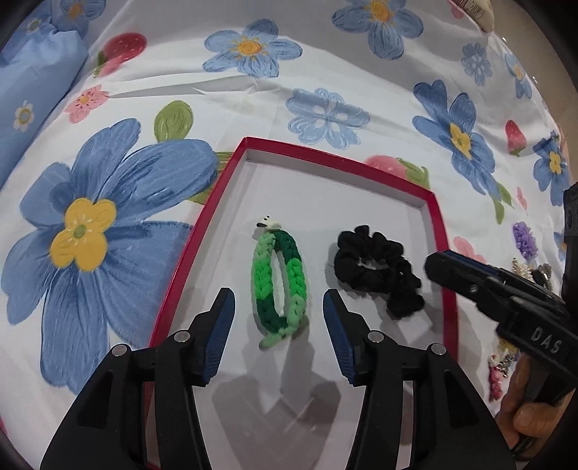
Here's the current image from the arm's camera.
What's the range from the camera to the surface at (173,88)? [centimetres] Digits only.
22.7
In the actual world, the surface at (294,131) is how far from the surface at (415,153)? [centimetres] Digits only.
17.3
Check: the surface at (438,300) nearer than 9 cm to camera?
No
